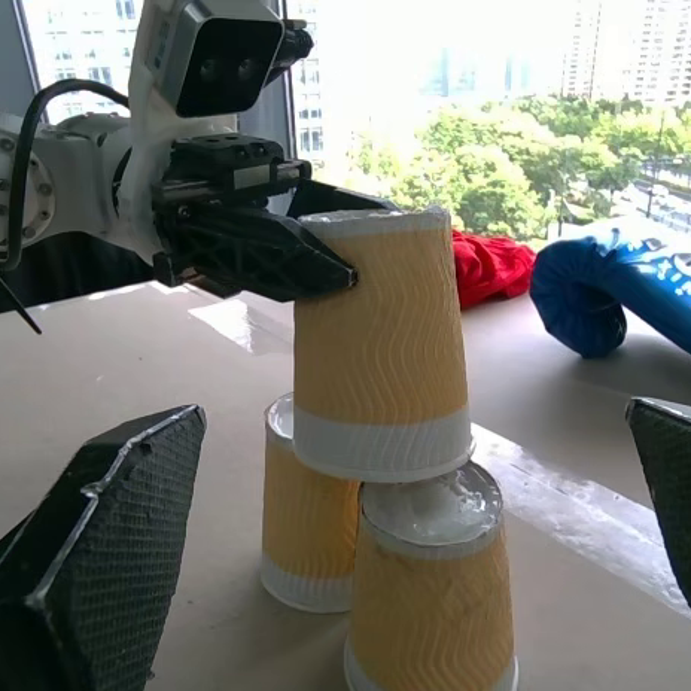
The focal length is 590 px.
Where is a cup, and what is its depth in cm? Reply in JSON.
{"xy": [431, 648], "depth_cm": 19.6}
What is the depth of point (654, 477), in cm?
9.1
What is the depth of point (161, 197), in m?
0.216
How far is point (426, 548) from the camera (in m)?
0.188
